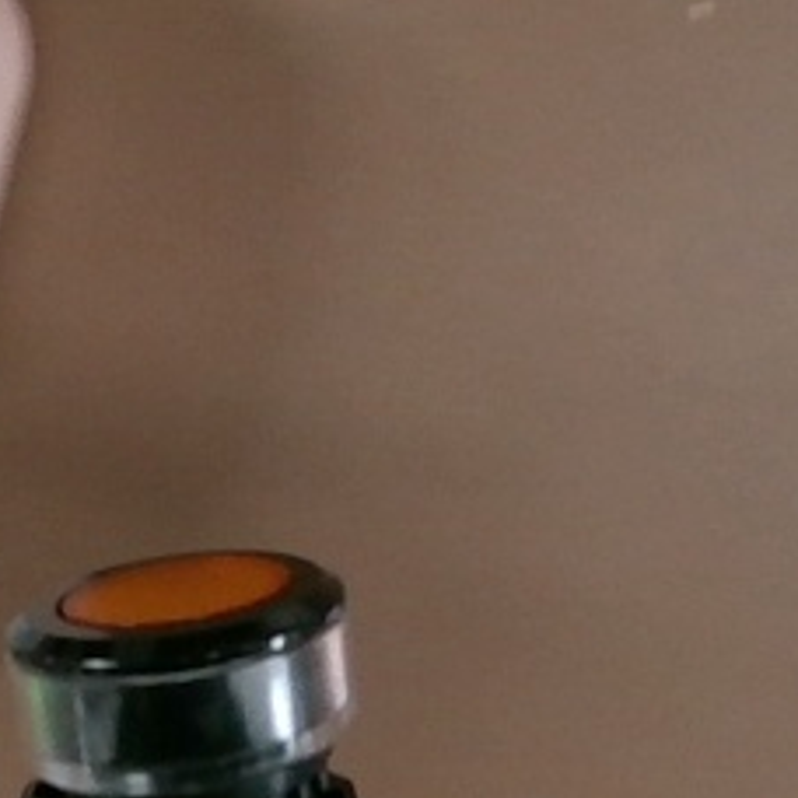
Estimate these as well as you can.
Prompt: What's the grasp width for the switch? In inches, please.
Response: 1.3 inches

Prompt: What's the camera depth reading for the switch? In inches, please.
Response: 5.0 inches

